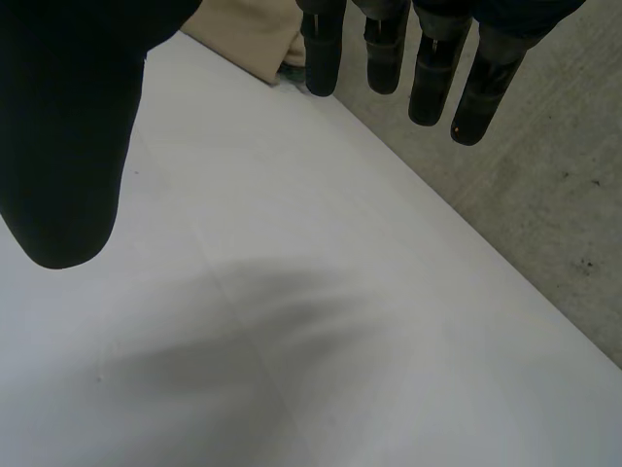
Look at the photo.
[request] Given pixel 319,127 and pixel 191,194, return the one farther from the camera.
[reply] Farther: pixel 319,127
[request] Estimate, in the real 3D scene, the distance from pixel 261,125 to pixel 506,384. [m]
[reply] Looks like 0.369 meters.
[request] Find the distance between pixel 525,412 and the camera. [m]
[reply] Its depth is about 0.303 meters.
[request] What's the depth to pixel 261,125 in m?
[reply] About 0.464 meters.
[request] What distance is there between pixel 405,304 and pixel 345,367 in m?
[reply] About 0.115 meters.
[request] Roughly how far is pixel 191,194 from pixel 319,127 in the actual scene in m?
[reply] 0.352 meters
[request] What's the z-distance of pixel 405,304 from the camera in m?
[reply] Approximately 0.329 meters.
